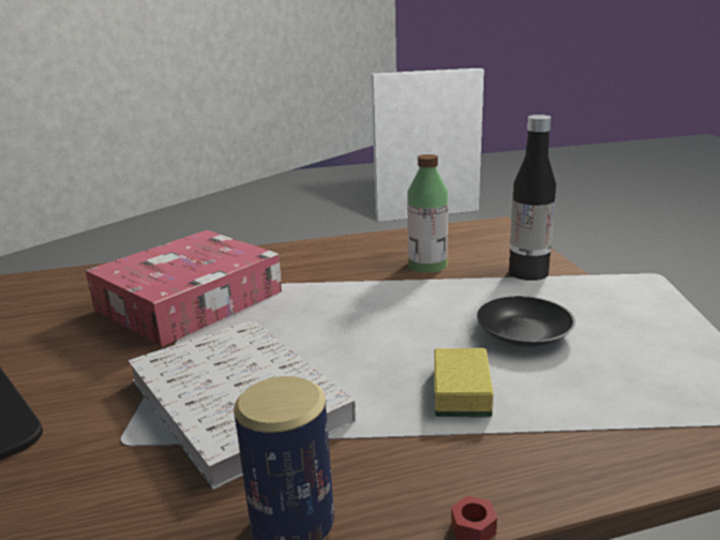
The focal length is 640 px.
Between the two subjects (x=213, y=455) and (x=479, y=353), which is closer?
(x=213, y=455)

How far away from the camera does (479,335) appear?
777 mm

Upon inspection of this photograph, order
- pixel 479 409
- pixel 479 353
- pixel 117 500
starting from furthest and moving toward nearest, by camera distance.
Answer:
1. pixel 479 353
2. pixel 479 409
3. pixel 117 500

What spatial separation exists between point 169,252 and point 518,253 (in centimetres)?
49.4

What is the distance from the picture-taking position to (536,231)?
88.6 cm

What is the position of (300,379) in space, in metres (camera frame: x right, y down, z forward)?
(-0.045, 0.083, 0.488)

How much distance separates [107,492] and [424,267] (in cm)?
54.1

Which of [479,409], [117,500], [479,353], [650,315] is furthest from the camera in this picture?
[650,315]

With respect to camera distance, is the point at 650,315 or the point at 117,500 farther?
the point at 650,315

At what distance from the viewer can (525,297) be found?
0.817m

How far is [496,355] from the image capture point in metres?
0.734

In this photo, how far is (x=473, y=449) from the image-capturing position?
0.587m

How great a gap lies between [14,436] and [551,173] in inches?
27.60

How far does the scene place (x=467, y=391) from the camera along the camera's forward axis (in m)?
0.620

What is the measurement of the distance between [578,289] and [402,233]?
34.9 centimetres

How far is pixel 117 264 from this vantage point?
34.69 inches

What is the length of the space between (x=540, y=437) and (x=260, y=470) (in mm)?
280

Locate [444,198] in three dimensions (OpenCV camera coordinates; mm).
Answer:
(123, -104, 926)

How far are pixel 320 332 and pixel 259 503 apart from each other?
13.62 inches

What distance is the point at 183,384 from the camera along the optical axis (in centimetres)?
66.4

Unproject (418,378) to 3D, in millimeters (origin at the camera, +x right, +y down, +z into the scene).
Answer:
(64, 119, 697)

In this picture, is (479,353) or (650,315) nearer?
(479,353)

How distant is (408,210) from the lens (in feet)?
3.102
